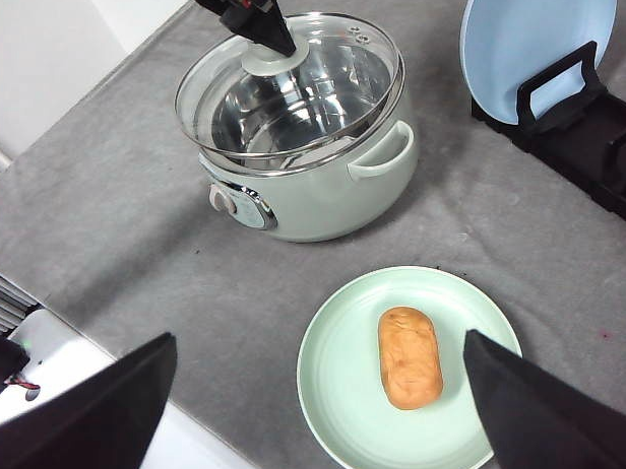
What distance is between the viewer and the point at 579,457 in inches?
3.06

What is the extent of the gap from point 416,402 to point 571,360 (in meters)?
0.14

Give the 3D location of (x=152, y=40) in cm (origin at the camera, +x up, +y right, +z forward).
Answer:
(39.6, -32.5, 94.6)

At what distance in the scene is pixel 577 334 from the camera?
0.41 m

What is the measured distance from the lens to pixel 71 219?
2.271ft

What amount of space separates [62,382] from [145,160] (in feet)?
1.13

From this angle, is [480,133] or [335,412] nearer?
[335,412]

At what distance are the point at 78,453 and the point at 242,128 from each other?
1.642 ft

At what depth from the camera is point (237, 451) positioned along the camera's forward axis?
433 mm

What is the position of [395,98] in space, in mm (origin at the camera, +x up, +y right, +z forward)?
(131, 80, 444)

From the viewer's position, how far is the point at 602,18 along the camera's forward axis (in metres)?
0.50

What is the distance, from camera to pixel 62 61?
1450mm

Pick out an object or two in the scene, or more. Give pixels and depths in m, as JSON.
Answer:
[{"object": "potato", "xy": [411, 355], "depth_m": 0.390}, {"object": "green plate", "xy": [342, 391], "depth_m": 0.430}]

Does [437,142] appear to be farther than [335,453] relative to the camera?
Yes

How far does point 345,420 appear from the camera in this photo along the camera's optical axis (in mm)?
414

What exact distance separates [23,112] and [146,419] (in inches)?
63.66

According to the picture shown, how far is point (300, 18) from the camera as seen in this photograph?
0.53 meters

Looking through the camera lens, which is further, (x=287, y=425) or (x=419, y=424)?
(x=287, y=425)
